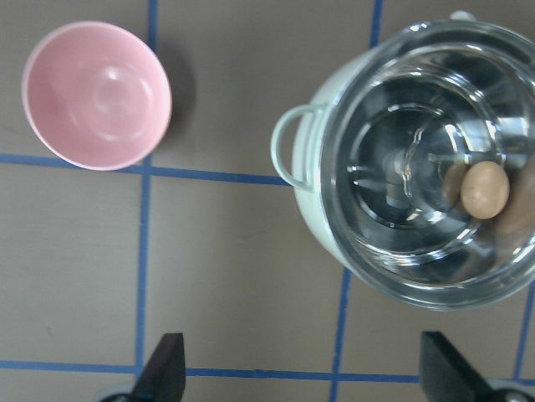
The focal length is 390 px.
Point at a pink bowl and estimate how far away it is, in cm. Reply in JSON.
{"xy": [97, 91], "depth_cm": 40.4}
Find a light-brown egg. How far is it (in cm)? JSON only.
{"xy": [486, 182], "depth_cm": 38.6}
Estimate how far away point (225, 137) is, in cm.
43.1
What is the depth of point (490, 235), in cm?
39.2
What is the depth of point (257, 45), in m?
0.42
